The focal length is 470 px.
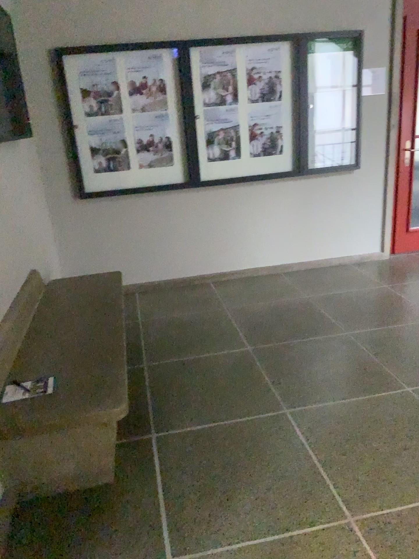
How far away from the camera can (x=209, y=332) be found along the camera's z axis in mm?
3291

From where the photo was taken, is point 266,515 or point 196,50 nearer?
point 266,515

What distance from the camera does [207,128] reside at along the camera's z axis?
3883 mm

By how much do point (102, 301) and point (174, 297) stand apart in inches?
50.2

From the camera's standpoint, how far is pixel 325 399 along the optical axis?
2.44 metres

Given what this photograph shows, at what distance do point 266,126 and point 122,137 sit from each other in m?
1.22

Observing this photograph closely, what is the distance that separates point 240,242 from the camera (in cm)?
426

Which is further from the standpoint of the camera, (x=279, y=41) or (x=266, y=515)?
(x=279, y=41)

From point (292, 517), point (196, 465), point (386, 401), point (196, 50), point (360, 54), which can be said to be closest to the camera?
point (292, 517)

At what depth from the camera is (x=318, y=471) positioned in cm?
195

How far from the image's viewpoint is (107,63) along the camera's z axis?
3.58m

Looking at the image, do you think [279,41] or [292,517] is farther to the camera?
[279,41]

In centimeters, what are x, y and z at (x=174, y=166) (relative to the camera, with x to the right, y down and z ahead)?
(-29, -90, 391)

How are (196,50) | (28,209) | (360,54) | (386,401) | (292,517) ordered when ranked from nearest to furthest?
1. (292,517)
2. (386,401)
3. (28,209)
4. (196,50)
5. (360,54)

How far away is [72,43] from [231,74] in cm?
125

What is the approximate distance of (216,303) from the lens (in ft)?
12.4

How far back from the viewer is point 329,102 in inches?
158

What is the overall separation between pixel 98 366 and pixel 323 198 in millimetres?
2947

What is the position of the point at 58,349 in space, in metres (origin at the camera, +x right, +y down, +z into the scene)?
(-0.71, 0.36, 2.20)

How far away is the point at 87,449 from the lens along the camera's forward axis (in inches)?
74.7

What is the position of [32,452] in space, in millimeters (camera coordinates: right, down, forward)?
(-701, 712, 1856)

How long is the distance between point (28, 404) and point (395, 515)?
1.42 metres

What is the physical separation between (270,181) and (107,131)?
1.46 metres
